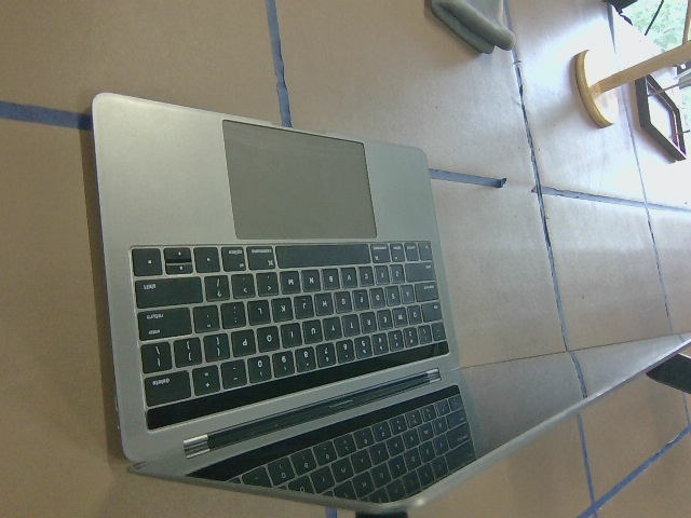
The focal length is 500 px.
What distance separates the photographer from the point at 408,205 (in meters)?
0.462

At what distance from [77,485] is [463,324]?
354mm

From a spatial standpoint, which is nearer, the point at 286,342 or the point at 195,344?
the point at 195,344

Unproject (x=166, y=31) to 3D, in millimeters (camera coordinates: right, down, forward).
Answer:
(-121, -156, 339)

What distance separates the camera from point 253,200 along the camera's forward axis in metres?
0.352

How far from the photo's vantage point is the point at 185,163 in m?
0.322

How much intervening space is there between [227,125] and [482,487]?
0.392m

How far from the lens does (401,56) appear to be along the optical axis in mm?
507

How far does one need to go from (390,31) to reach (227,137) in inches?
9.72

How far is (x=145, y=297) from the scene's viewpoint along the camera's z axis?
0.954 feet

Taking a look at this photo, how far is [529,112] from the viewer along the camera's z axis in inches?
26.58

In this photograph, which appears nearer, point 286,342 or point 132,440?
point 132,440

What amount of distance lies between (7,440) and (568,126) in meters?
0.768

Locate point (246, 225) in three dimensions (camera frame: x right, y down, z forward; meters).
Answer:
(-0.068, -0.025, 0.344)

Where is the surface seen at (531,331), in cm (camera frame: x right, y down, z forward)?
(21.4, 8.1, 58.0)

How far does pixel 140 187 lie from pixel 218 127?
0.073 meters

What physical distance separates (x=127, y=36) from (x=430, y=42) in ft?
1.104

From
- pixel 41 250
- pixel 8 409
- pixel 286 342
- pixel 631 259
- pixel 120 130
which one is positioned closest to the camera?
pixel 8 409

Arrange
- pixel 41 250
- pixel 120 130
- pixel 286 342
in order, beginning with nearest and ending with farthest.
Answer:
pixel 41 250, pixel 120 130, pixel 286 342

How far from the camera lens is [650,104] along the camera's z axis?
1015 mm

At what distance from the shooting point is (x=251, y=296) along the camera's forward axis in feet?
1.105

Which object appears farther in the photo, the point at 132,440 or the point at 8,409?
the point at 132,440

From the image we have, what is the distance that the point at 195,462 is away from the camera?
11.05 inches
